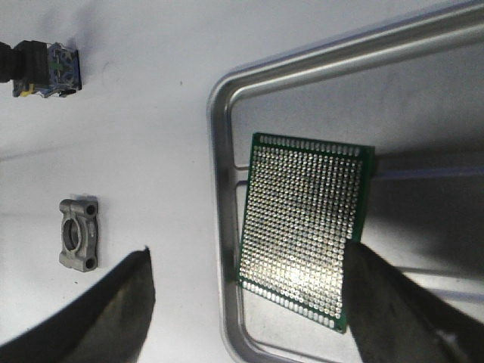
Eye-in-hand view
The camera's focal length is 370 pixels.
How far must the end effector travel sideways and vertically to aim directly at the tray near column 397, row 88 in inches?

Adjust 2.2 inches to the right and 2.0 inches up.

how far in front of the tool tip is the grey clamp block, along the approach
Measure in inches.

The grey clamp block is 6.0 inches ahead.

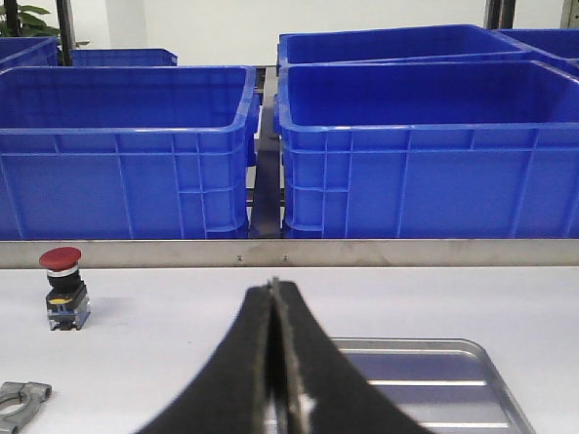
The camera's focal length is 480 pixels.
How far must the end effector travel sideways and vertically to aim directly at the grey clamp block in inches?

Adjust 7.4 inches to the left and 8.4 inches down.

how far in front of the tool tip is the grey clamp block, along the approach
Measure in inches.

The grey clamp block is 7.9 inches ahead.

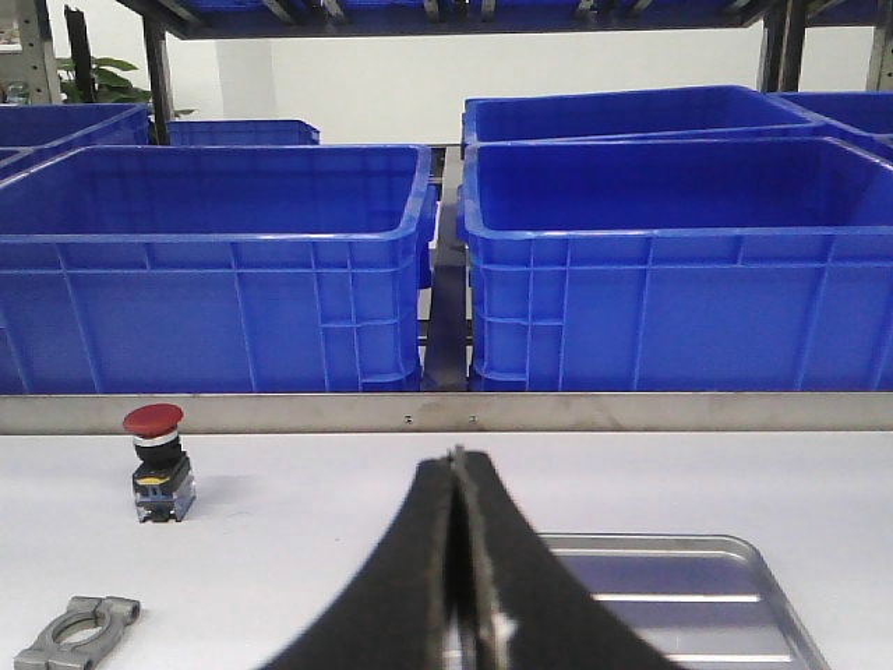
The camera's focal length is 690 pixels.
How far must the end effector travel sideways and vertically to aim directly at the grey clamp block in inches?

Adjust 7.4 inches to the left and 8.5 inches down.

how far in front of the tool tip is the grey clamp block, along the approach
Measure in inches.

The grey clamp block is 7.9 inches ahead.

